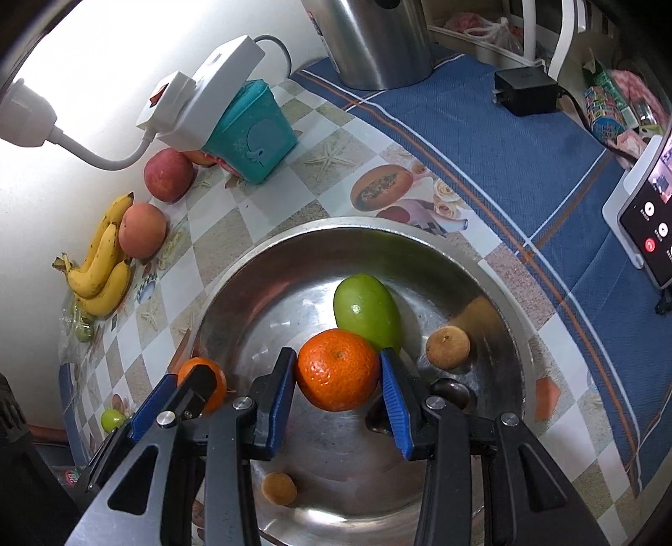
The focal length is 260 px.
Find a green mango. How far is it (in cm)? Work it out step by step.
Pixel: (366, 313)
Opposite edges: (335, 289), (403, 331)
Size in the image = √((403 − 335)² + (331 − 289)²) = 80 px
True size ≈ 4.5 cm
Distance = focal length × true size / size in the image = 260 × 4.5 / 80 = 14.6 cm
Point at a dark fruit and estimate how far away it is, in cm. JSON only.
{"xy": [451, 393], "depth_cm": 12.1}
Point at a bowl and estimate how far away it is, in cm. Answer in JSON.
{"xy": [448, 287], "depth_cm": 13.7}
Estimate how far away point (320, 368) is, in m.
0.104
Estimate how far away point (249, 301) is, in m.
0.185
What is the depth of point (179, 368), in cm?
21.3
